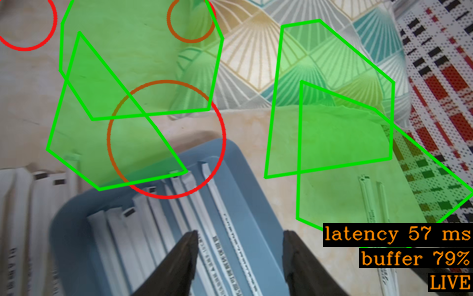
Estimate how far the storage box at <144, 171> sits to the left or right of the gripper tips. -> Left 9.8 centimetres
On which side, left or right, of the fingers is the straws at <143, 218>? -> Left
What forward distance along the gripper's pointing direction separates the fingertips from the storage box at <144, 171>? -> Roughly 8.0 centimetres
